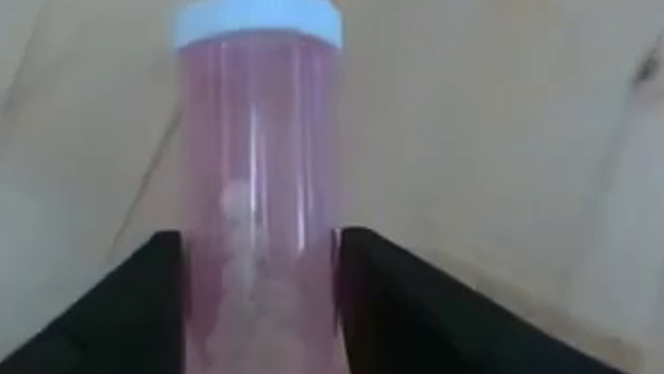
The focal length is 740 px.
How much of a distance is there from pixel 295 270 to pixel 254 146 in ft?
0.061

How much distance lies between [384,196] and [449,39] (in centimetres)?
3.1

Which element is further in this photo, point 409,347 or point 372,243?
point 372,243

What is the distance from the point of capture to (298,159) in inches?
4.28

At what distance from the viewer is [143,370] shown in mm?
69

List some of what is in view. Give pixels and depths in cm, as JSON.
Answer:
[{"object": "pink medicine bottle", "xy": [257, 196], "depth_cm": 10.6}, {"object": "white cap", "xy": [257, 21], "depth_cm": 10.5}]

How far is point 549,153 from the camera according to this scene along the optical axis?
138 mm

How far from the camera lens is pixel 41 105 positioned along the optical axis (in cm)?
11.6

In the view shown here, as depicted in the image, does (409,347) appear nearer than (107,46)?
Yes

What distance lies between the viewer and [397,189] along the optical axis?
0.130m

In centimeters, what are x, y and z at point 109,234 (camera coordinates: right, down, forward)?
(-3.6, 0.8, 11.6)

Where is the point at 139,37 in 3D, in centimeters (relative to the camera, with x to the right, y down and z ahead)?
(-3.3, -2.6, 12.2)

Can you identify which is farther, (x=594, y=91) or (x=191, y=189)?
(x=594, y=91)

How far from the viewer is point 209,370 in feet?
0.335

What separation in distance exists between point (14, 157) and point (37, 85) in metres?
0.013

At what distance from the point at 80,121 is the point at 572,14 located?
9.1 cm

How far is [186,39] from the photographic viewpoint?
10.7cm

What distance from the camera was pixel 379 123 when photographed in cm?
13.1
